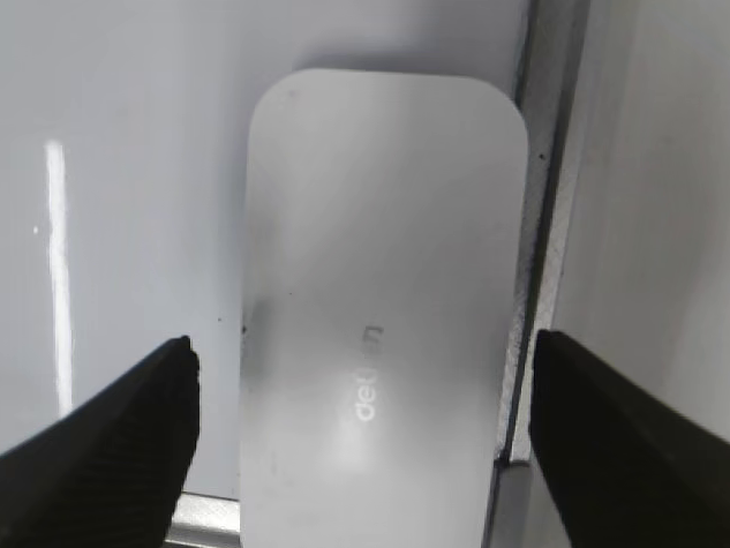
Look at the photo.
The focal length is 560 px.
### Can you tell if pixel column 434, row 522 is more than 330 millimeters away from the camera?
No

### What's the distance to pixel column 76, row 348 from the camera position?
Approximately 18.2 centimeters

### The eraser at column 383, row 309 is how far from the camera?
Approximately 13.8 centimeters

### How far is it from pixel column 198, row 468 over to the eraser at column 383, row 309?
Approximately 9.2 centimeters

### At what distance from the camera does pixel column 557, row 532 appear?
Approximately 18.4 centimeters

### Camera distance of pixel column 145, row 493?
Approximately 9.6 centimeters

